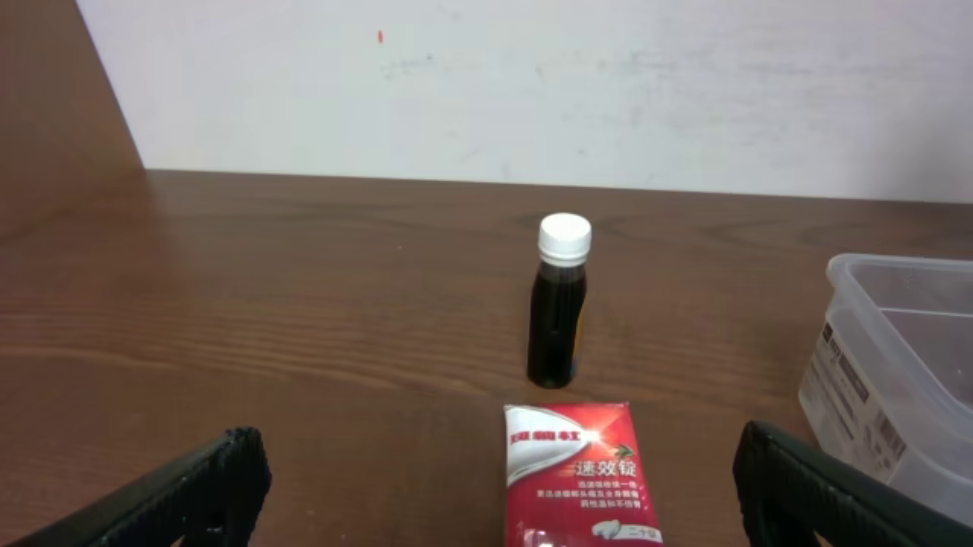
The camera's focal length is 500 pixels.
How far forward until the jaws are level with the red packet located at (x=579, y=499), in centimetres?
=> 8.6
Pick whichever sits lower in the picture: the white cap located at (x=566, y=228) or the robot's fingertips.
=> the robot's fingertips
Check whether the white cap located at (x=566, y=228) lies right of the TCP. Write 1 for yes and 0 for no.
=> 1
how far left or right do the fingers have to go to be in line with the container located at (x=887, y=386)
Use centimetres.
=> right: 18.6
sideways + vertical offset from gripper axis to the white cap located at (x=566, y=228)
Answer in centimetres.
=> right: 4.3 and down: 2.8
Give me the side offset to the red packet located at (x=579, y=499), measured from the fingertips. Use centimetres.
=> right: 4.1
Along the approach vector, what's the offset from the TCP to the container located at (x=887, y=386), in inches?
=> 4.4
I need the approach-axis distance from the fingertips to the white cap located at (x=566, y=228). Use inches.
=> 7.6
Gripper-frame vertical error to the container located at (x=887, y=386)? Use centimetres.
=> down: 7.5
